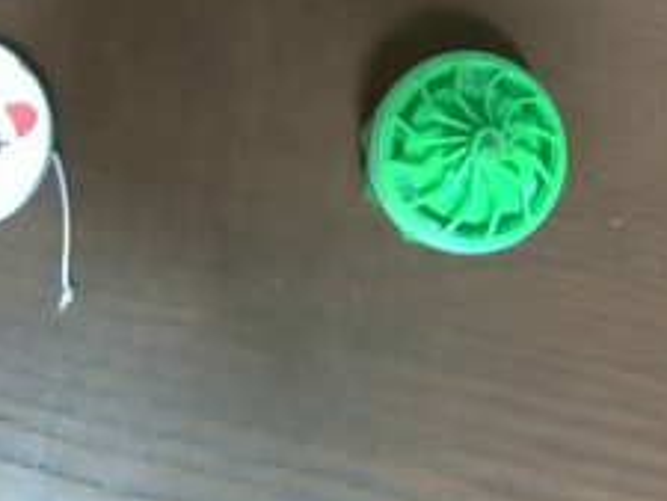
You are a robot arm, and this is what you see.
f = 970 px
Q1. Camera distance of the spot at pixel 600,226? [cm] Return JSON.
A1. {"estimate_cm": 28.1}

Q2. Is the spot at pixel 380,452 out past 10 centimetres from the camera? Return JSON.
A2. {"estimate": true}

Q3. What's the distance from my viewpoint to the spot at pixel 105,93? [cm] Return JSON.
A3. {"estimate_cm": 25.5}

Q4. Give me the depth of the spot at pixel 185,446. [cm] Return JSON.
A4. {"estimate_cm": 25.9}

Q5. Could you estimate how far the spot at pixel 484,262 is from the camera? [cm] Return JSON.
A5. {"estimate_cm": 27.4}

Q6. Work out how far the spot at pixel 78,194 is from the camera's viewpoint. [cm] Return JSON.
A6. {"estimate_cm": 25.4}

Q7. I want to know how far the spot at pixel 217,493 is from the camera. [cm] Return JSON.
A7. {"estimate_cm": 26.0}

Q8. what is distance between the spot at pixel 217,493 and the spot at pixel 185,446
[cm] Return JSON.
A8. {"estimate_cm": 1.6}

